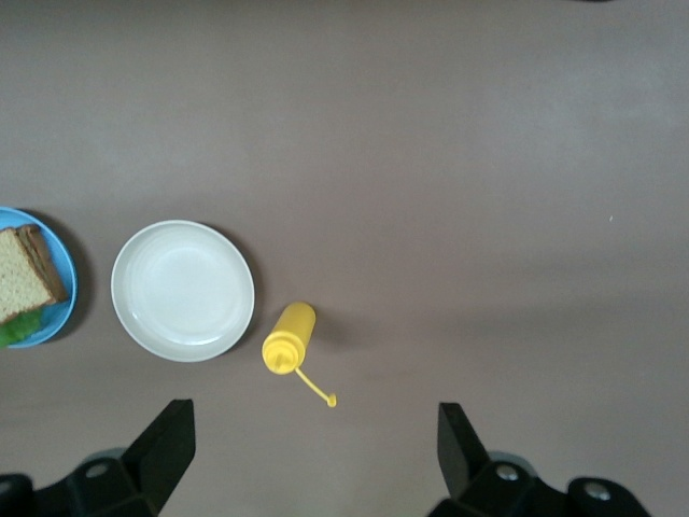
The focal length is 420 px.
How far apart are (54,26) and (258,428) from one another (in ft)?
2.012

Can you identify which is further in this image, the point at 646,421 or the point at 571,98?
the point at 646,421

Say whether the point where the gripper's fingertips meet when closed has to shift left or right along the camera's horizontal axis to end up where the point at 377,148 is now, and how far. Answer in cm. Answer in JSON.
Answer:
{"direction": "right", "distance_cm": 5.0}

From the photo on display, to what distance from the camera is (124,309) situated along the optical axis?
579 mm

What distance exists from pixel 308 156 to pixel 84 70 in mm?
314

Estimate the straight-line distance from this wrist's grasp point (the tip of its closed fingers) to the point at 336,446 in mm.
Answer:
516

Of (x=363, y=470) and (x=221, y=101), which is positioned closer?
(x=221, y=101)

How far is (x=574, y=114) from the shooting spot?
535 mm

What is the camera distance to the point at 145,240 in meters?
0.567

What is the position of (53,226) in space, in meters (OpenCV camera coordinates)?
(-0.414, -0.047, 0.581)

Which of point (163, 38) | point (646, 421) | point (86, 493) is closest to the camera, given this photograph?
point (86, 493)

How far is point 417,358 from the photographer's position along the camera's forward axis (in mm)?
600

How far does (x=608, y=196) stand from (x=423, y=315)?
0.294m

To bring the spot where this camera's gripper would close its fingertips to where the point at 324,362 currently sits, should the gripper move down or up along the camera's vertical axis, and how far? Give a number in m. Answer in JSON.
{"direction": "down", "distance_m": 0.088}

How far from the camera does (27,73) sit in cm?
54.3

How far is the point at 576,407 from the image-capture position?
60.8 cm

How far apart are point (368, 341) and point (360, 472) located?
0.213 metres

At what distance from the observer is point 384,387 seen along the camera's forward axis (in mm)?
609

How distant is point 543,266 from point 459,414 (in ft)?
1.628

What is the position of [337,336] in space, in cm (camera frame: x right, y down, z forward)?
(-1.4, 10.9, 59.7)

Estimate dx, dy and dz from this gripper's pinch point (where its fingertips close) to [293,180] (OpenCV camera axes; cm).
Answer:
(-6.1, -16.7, 39.6)

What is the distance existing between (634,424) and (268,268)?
58.4 centimetres

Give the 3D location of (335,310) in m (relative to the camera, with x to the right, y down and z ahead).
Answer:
(-0.017, 0.071, 0.591)

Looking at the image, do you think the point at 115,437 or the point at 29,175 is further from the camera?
the point at 115,437

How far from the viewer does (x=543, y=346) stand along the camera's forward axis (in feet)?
1.943

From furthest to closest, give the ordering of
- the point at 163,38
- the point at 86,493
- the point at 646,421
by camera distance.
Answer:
the point at 646,421 > the point at 163,38 > the point at 86,493

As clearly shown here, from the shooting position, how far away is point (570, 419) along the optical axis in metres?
0.611
